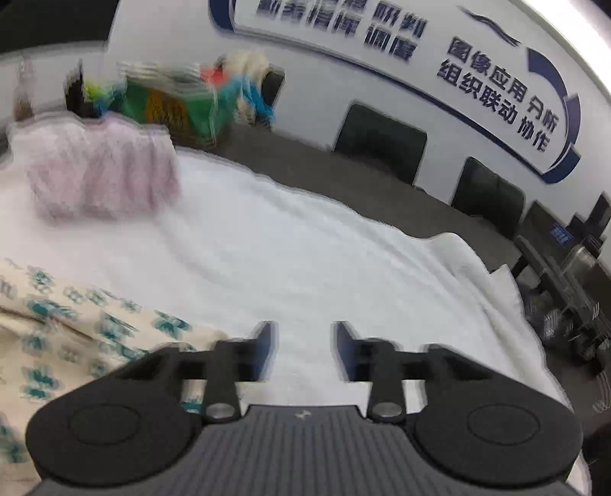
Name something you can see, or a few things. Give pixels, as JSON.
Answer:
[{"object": "garment", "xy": [76, 336]}]

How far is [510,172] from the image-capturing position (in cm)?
217.5

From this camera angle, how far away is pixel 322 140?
233.6 cm

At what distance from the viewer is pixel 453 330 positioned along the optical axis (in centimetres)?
34.5

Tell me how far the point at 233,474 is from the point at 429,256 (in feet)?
1.659

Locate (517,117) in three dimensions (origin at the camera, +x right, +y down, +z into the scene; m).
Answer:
(1.965, -1.342, 1.868)

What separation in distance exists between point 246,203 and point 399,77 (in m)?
2.268

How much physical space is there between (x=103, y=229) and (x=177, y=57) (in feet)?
8.878

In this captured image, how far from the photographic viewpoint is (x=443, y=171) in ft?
7.598

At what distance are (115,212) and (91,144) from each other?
10.5 centimetres

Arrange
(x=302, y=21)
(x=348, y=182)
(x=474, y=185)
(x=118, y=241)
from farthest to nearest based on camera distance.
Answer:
1. (x=302, y=21)
2. (x=474, y=185)
3. (x=348, y=182)
4. (x=118, y=241)

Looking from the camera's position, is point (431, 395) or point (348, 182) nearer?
point (431, 395)

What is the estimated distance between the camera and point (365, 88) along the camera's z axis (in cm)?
203.5

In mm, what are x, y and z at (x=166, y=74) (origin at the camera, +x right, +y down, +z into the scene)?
(-314, -417, 479)

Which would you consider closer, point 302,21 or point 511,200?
point 511,200

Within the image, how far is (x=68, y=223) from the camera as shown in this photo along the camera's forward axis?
0.252 metres

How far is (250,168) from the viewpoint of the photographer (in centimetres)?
54.6

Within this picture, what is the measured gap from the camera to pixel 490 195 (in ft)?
4.198
